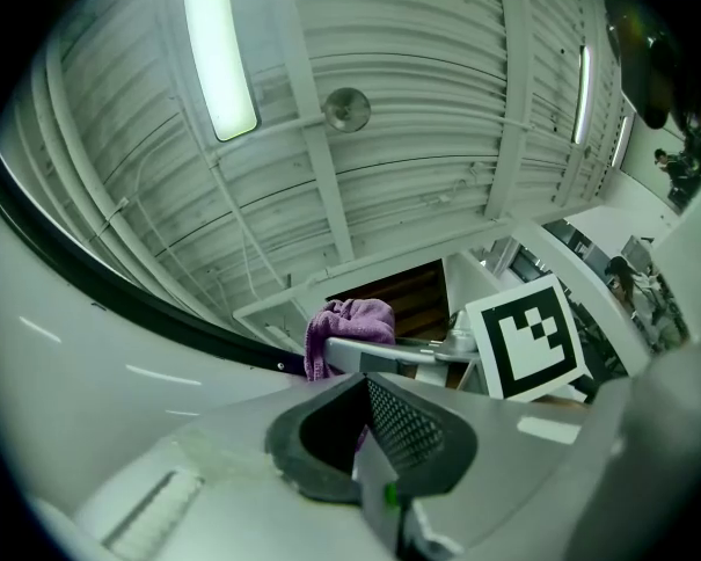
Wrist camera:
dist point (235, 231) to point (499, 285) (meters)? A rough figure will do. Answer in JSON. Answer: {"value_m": 2.1}
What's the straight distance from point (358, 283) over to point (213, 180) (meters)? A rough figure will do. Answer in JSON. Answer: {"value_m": 1.3}
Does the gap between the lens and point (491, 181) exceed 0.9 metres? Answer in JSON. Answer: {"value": true}
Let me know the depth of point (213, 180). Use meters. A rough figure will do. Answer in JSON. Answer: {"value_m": 0.9}
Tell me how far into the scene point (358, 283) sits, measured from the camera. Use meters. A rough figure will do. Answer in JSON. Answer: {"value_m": 1.5}
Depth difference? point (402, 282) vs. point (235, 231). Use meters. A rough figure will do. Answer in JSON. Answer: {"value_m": 0.6}
